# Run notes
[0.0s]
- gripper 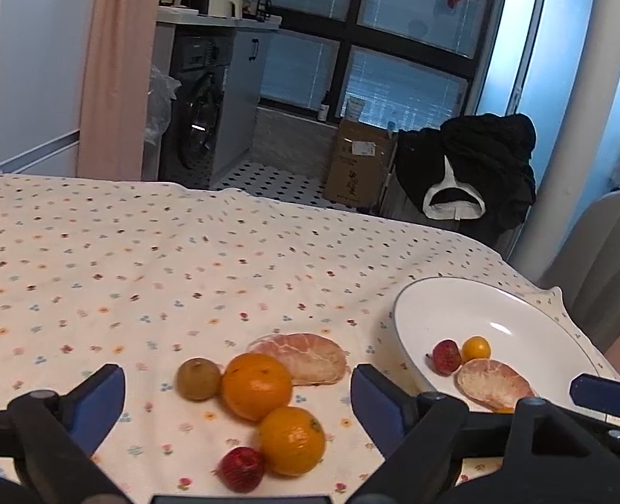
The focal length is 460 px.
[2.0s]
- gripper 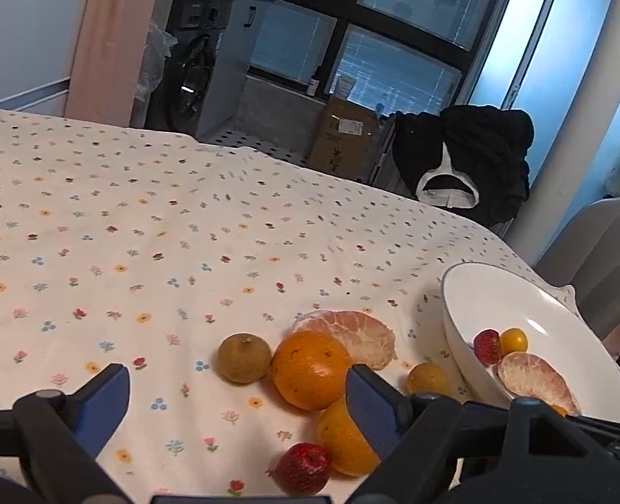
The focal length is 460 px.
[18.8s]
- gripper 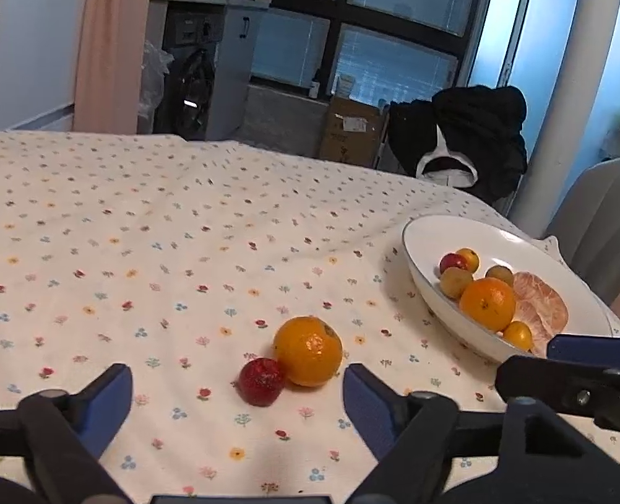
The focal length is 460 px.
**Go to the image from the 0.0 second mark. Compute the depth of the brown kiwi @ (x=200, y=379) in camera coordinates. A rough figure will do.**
Estimated at 26 centimeters.

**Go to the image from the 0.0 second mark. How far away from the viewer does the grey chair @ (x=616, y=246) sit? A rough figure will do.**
The depth is 104 centimeters.

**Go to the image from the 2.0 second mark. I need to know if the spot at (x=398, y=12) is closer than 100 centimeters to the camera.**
No

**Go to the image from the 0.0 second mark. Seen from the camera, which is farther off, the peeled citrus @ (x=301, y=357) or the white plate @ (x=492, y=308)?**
The white plate is the more distant one.

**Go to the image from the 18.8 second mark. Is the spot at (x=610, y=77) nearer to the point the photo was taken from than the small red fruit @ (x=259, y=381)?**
No

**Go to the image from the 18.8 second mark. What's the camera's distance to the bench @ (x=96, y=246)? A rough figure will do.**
It's 31 centimeters away.

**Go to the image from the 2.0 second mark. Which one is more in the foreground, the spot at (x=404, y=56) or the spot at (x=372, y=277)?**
Looks like the spot at (x=372, y=277).

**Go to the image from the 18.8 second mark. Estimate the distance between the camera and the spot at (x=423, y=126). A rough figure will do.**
Looks like 125 centimeters.

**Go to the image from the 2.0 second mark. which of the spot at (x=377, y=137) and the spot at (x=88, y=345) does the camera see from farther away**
The spot at (x=377, y=137) is the more distant one.

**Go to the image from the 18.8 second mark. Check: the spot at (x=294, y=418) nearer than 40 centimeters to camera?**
Yes

